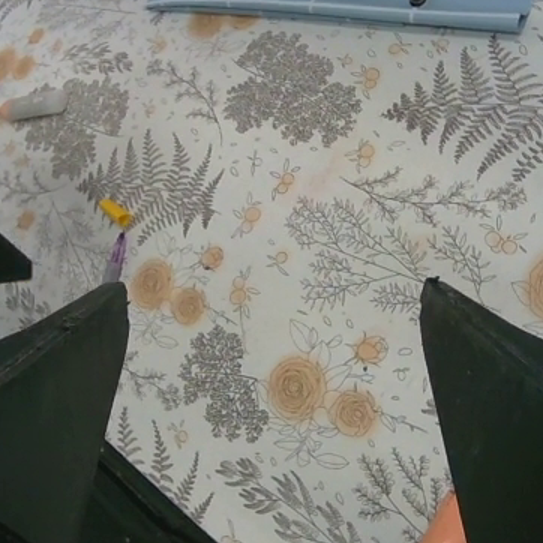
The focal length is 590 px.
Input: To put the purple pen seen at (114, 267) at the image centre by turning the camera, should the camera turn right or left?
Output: Left
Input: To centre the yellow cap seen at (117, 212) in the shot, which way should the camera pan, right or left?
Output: Left
